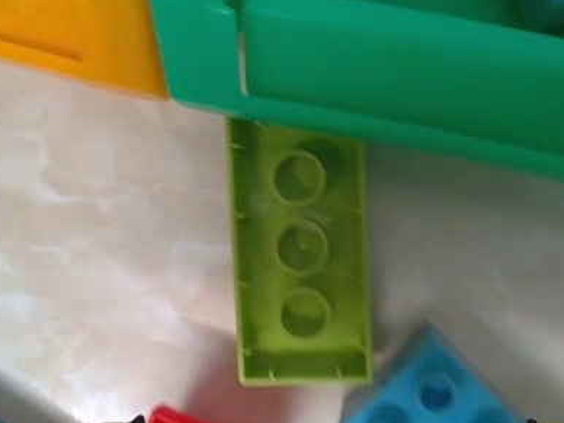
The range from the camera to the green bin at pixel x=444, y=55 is 96 millimeters.
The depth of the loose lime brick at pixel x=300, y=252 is 138 millimeters.
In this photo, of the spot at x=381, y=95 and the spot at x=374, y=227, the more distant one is the spot at x=374, y=227.
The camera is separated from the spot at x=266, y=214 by 139 millimeters.
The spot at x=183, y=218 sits 151 millimeters from the camera.
